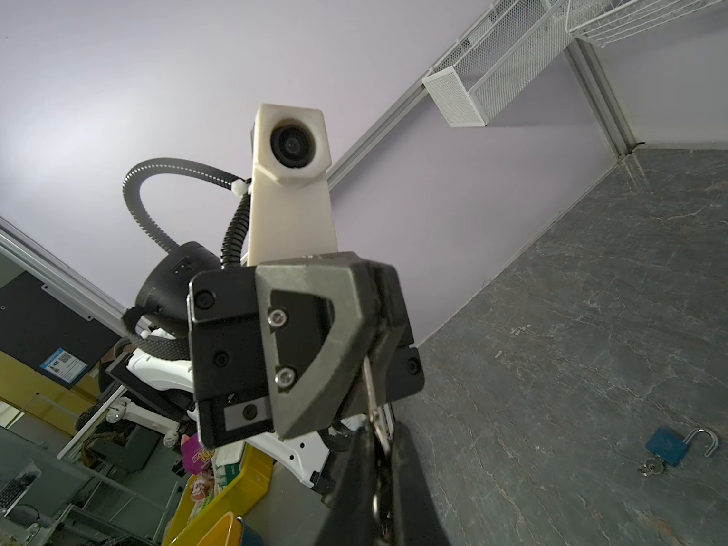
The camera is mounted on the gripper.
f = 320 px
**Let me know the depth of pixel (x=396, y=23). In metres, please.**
0.569 m.

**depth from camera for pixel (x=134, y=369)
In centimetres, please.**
40.1 cm.

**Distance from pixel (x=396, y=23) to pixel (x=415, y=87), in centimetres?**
10.9 cm.

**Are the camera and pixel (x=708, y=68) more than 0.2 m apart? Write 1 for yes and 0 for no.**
1

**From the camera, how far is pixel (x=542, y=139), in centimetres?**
65.9 cm.

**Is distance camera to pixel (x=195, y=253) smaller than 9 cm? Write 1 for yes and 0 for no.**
0

